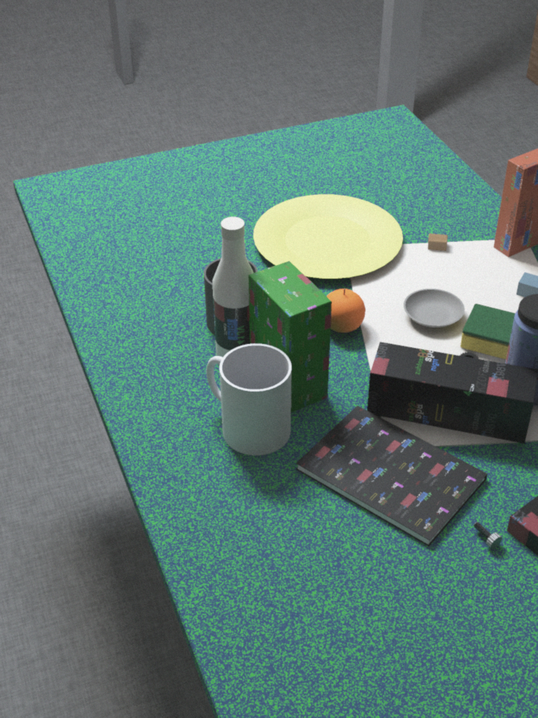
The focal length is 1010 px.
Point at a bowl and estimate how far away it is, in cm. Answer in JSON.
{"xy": [433, 307], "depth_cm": 153.6}
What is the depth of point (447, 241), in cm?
168.0
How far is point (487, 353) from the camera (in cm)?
145.4
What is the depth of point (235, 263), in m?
1.33
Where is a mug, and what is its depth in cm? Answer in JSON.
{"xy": [253, 409], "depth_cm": 126.0}
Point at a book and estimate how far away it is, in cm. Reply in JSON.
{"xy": [392, 474], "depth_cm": 127.1}
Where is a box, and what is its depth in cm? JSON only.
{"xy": [293, 327], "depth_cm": 127.6}
